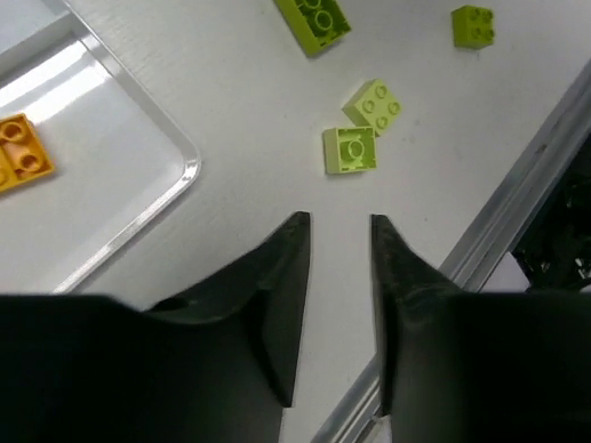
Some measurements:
<question>Suppose the photo fades out column by column, beginning on the right. Is the tray located at (125, 160) gone before the middle of the picture?</question>
<answer>No</answer>
<question>Which way should a virtual pan shift the view, right or left, so that the tray located at (125, 160) drifts toward the edge?</question>
<answer>Right</answer>
<question>Suppose I mirror this picture across its vertical axis. Would the small lime brick located at (472, 23) then appear on the right or left?</question>
<answer>Left</answer>
